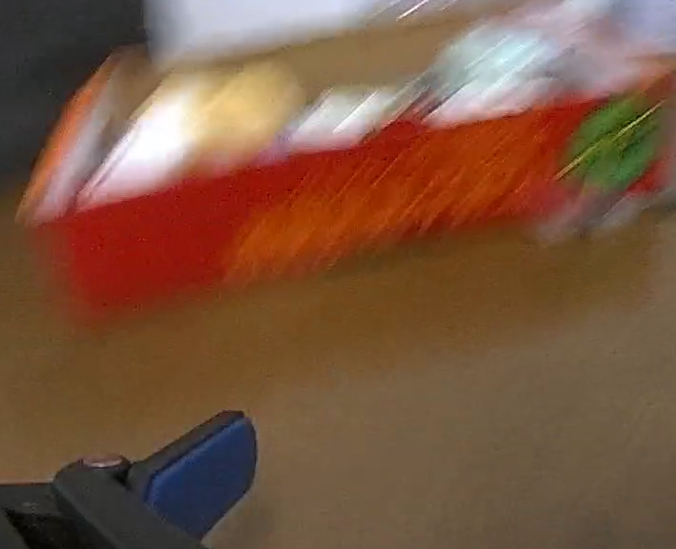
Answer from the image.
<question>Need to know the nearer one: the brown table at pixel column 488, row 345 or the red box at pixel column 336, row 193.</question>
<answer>Going with the brown table.</answer>
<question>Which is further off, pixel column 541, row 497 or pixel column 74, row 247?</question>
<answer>Probably pixel column 74, row 247.</answer>
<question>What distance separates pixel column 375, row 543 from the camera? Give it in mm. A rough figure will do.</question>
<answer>About 212 millimeters from the camera.</answer>
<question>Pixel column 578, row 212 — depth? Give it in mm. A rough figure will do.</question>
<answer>Its depth is about 359 millimeters.</answer>
